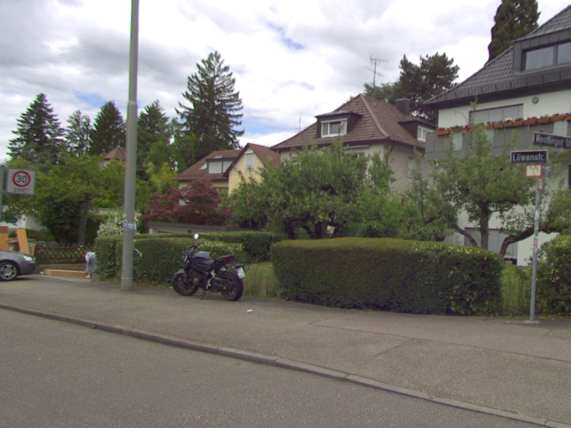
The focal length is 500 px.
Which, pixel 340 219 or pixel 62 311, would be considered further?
pixel 340 219

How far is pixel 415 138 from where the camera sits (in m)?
34.7

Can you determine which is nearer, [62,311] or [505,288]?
[505,288]

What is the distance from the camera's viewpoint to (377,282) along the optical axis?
875 cm

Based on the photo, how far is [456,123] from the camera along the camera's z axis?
2365 cm

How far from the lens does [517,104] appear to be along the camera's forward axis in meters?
21.1

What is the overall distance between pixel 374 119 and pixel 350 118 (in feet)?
5.36

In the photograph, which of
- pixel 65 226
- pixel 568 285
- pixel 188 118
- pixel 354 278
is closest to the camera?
pixel 568 285

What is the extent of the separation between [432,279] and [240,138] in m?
73.8

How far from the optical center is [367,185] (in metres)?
12.5

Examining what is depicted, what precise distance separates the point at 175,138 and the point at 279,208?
62.5 m

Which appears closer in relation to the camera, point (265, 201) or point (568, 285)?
point (568, 285)

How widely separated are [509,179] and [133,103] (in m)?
9.64

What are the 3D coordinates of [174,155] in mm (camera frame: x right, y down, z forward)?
(-14762, -7771, 69721)

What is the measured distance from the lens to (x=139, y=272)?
14.1 m

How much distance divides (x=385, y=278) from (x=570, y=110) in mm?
15418

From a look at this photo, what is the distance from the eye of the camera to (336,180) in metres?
13.6

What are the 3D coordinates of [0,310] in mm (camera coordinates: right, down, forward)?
(-5699, 1891, 10837)

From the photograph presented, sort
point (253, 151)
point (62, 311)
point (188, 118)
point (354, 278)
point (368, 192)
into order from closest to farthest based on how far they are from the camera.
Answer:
point (354, 278), point (62, 311), point (368, 192), point (253, 151), point (188, 118)

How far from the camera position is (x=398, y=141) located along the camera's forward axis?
31490mm

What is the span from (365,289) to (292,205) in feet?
14.5

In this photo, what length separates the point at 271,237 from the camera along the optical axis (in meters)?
20.5

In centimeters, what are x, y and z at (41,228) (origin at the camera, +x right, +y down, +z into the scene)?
(-1440, 84, 3180)
